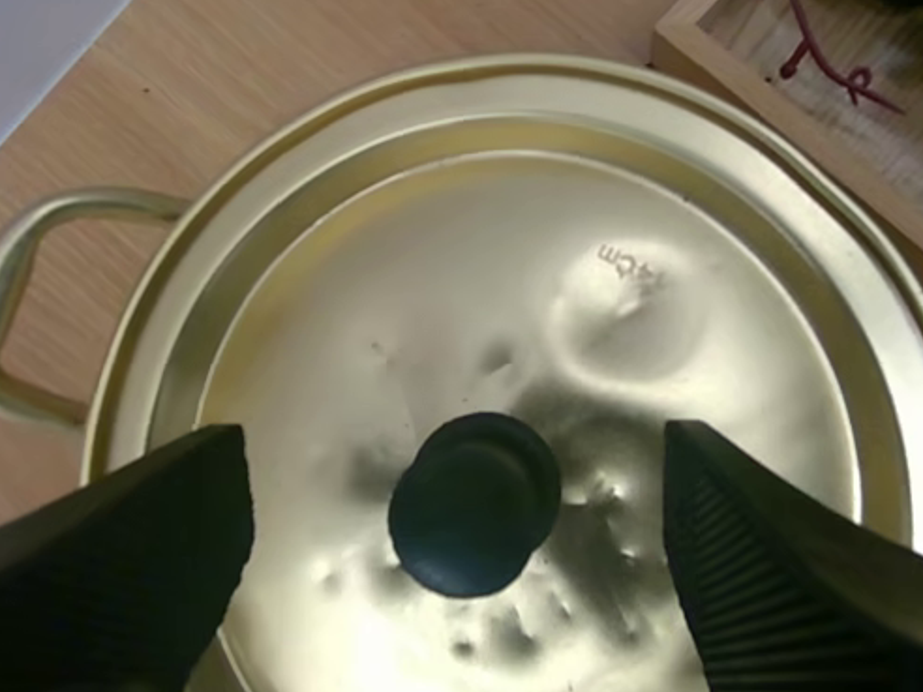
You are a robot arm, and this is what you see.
Q1. How wide is the black knob, for grasping purposes in inches?
A1. roughly 1.0 in

Q2. I'd like the distance from the camera to the black knob. Use inches.
A2. roughly 4.4 in

